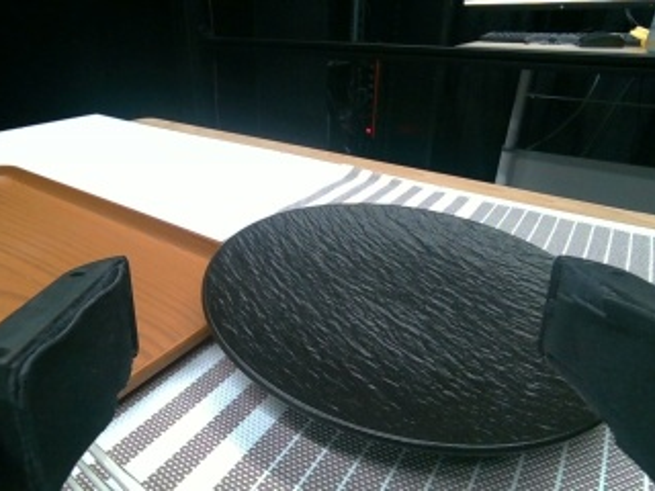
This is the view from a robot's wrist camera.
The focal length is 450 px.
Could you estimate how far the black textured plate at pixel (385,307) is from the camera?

24.4 cm

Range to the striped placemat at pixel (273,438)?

17.9 cm

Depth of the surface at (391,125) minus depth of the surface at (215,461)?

178.0 cm

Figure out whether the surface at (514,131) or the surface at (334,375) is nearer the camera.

The surface at (334,375)

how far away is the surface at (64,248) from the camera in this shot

30.7 cm

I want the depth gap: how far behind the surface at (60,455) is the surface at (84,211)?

30.3 cm

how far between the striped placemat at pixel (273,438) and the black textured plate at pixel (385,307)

9.5 cm

